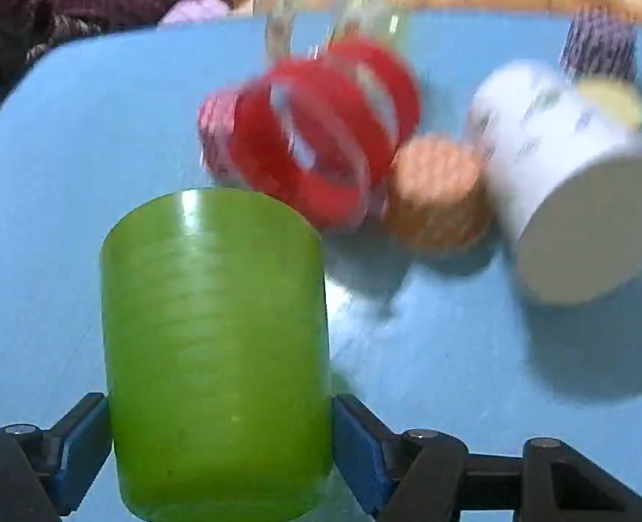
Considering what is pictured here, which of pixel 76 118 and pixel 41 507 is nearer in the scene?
pixel 41 507

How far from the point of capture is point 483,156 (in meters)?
0.202

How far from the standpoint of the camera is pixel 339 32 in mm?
251

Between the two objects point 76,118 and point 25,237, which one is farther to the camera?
point 76,118

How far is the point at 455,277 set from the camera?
0.226 metres

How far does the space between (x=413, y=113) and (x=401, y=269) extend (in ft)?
0.234

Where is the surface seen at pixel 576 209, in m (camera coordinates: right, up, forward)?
(0.078, 0.016, 0.158)

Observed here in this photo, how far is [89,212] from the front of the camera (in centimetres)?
29.0

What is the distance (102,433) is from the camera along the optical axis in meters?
0.110

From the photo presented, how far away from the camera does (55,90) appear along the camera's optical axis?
1.261ft

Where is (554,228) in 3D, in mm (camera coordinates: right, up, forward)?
(72, 10, 162)

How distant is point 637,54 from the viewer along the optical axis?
29.2cm

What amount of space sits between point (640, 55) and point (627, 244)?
196 millimetres

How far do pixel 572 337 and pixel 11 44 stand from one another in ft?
3.603

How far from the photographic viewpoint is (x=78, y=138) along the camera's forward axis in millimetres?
336

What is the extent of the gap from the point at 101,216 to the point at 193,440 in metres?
0.214

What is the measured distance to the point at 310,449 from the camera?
0.377ft

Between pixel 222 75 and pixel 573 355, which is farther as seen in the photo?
pixel 222 75

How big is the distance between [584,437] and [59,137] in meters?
0.347

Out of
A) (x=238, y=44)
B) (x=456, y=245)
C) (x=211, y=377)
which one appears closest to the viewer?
(x=211, y=377)

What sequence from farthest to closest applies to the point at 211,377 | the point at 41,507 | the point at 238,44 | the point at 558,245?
the point at 238,44 > the point at 558,245 > the point at 211,377 > the point at 41,507

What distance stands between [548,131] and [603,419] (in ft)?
0.331

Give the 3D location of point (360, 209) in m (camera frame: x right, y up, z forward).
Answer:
(0.015, 0.020, 0.217)
